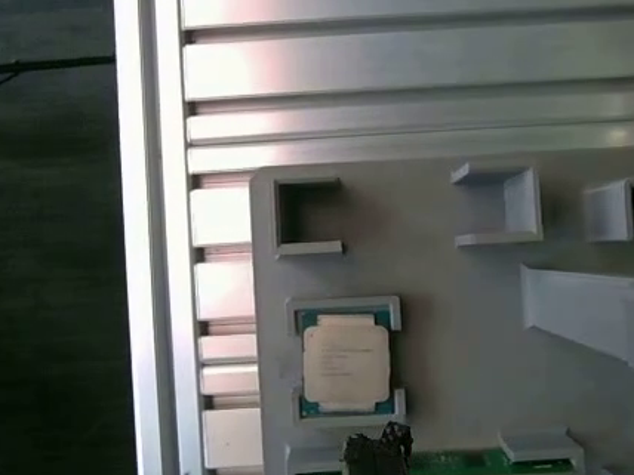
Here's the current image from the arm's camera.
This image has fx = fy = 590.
Give the depth of the surface at (488, 150) relative to the camera. Give it in cm.
=> 31.5 centimetres
Report the depth value at the surface at (9, 19). Give it in cm.
=> 120.0 centimetres
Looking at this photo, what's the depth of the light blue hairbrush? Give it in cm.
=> I can't find the light blue hairbrush in this picture.
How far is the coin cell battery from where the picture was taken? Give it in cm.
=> No coin cell battery in view, so I can't say.
Can you tell how far the green memory stick is from the camera? Give it in cm.
=> 29.2 centimetres
